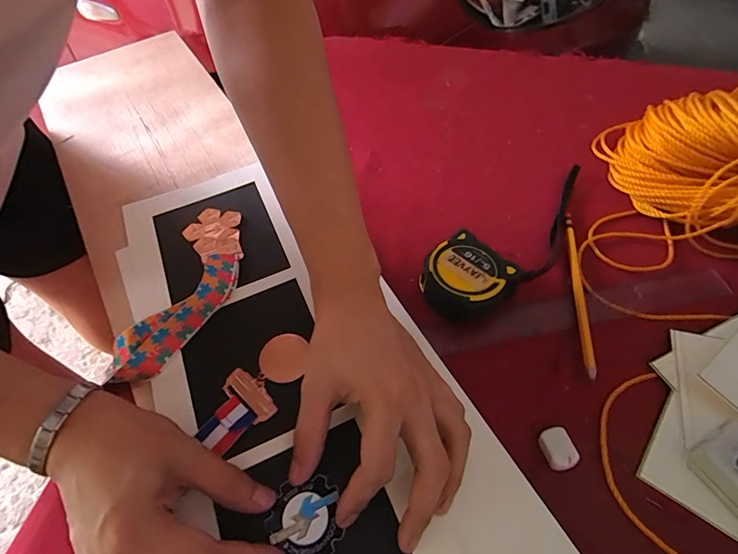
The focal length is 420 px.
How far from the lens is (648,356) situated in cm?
32.0

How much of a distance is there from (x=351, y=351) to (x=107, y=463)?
0.475ft

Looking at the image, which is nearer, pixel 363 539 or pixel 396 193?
pixel 363 539

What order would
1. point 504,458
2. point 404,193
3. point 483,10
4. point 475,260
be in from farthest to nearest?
1. point 483,10
2. point 404,193
3. point 475,260
4. point 504,458

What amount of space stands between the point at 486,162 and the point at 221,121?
1.002 ft

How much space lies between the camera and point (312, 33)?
29.2 cm

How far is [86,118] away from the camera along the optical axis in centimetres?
50.5

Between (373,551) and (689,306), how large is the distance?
1.005 feet

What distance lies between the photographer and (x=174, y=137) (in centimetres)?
47.4

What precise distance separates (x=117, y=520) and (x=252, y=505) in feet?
0.24

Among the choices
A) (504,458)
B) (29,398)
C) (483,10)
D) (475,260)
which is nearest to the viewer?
(29,398)

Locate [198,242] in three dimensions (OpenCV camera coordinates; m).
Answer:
(-0.155, -0.031, 0.381)

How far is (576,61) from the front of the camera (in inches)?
21.12

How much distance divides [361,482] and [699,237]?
35.2cm

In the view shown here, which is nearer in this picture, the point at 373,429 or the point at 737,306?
the point at 373,429

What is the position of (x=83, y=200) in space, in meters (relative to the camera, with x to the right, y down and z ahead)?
(-0.289, -0.077, 0.424)

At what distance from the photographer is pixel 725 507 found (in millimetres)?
261

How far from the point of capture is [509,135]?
1.550 feet

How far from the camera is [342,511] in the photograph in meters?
0.25

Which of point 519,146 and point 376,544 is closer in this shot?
point 376,544

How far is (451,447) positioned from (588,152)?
1.144 feet

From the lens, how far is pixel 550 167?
43.5cm

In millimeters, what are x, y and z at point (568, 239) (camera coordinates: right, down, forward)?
(181, -34, 381)
